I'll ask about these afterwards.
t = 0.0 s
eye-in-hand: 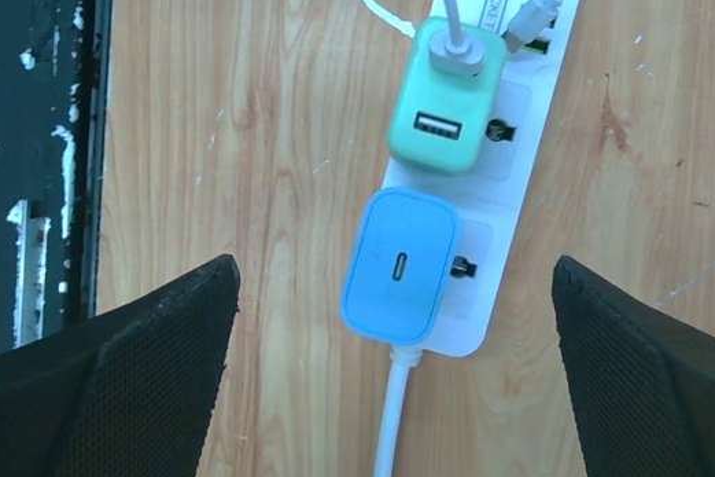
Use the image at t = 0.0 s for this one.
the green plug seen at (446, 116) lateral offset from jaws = 14 mm right
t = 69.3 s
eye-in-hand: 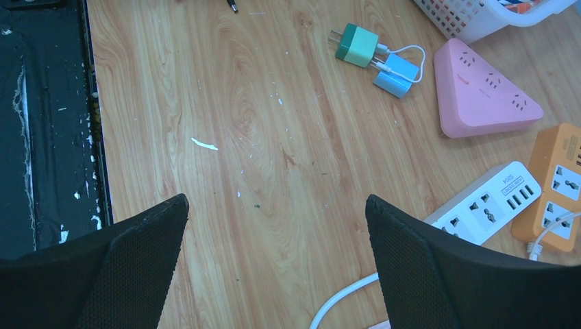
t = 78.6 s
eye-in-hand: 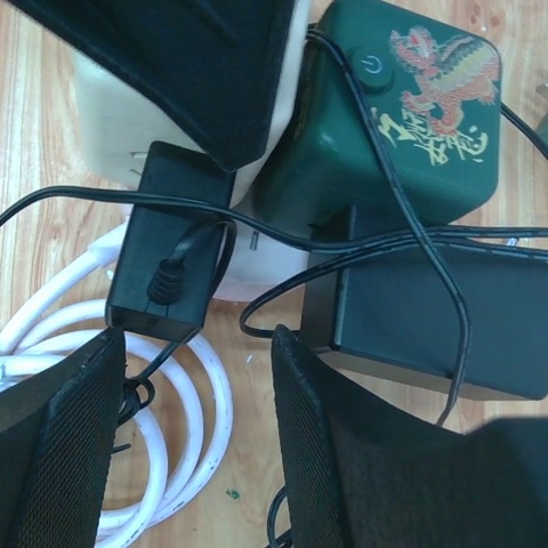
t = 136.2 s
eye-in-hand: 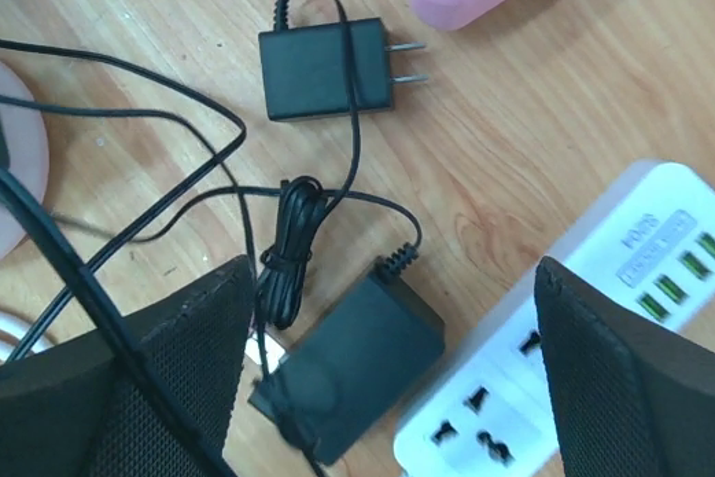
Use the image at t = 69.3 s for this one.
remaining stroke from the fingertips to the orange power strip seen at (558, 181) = 127 mm
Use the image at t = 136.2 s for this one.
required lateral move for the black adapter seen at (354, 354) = left
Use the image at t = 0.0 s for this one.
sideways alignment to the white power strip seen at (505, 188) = 36 mm right
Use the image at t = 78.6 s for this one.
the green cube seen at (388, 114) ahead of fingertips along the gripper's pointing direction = 35 mm
